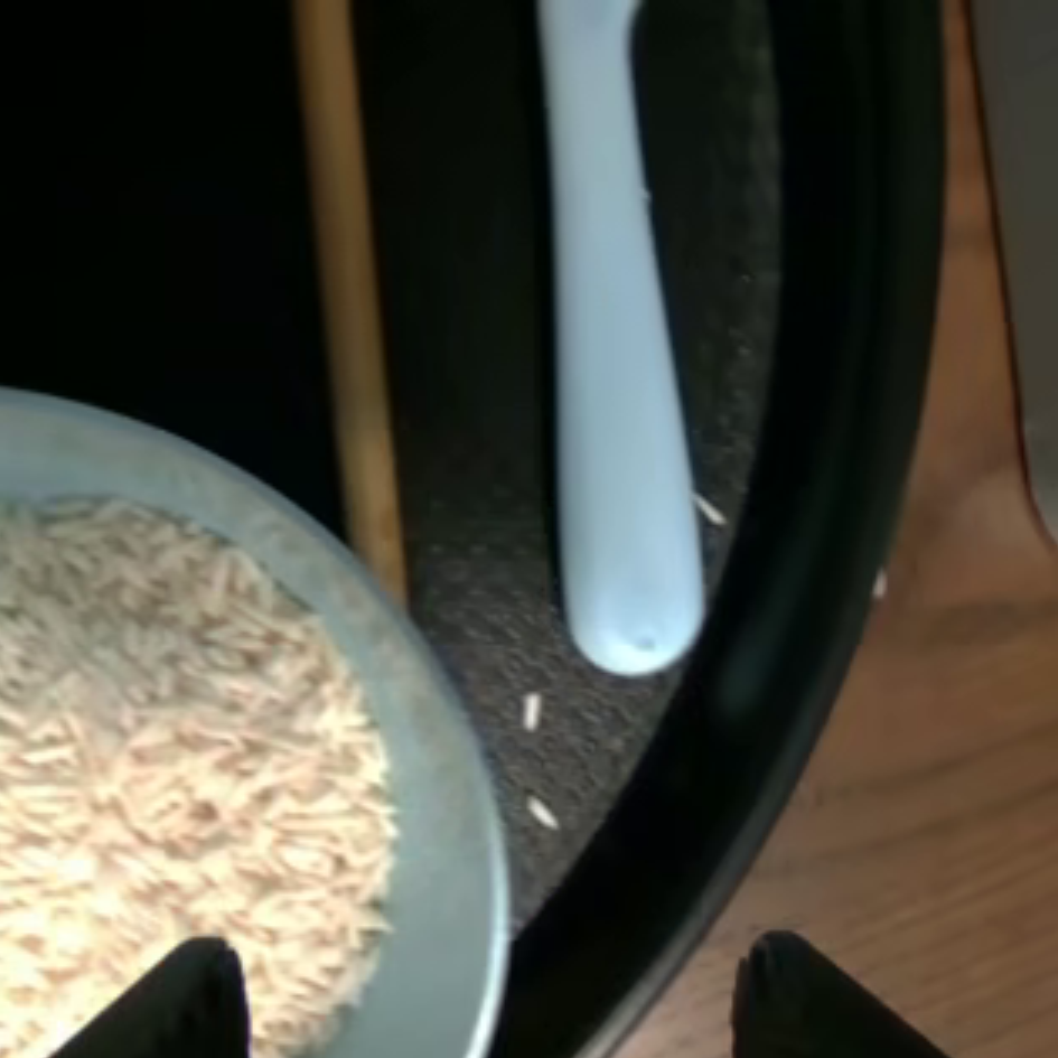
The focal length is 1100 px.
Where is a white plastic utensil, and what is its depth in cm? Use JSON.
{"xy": [626, 502], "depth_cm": 16.1}
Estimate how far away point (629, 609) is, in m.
0.16
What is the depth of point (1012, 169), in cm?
17.2
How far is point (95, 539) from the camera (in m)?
0.15
